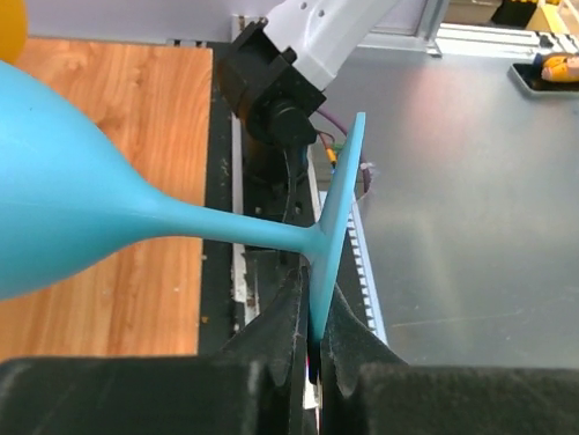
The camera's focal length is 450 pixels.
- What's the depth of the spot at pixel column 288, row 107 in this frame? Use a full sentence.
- The spot at pixel column 288, row 107 lies at roughly 36.9 cm from the camera.
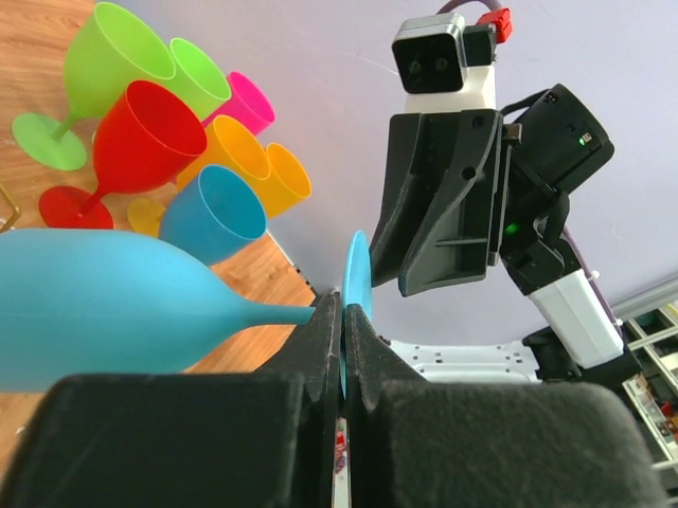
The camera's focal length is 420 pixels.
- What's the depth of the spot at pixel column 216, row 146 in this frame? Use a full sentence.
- The spot at pixel column 216, row 146 lies at roughly 42.8 cm from the camera.
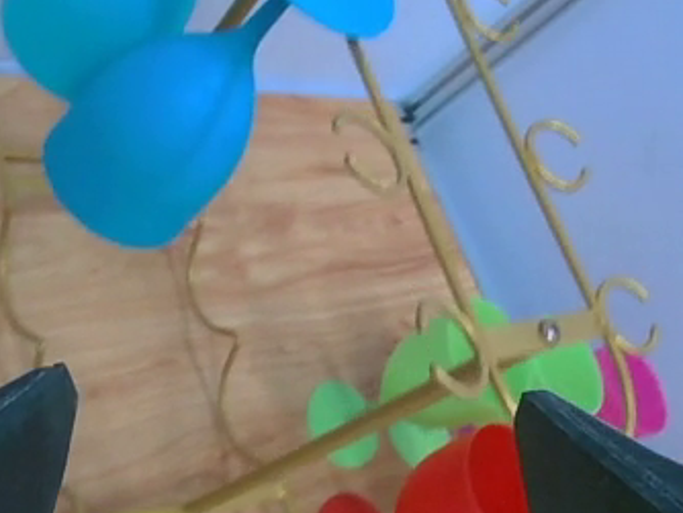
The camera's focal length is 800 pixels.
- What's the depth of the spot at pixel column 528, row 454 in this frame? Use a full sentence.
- The spot at pixel column 528, row 454 lies at roughly 13.7 cm from the camera.
